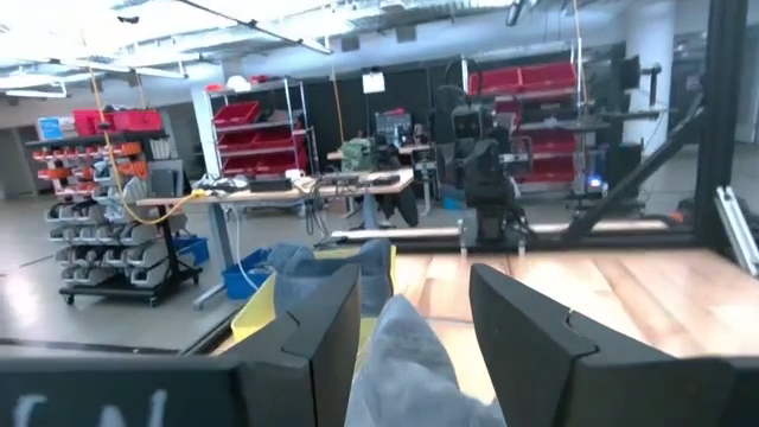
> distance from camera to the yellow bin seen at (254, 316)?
approximately 462 mm
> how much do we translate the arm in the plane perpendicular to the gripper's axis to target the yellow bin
166 mm left and 214 mm down
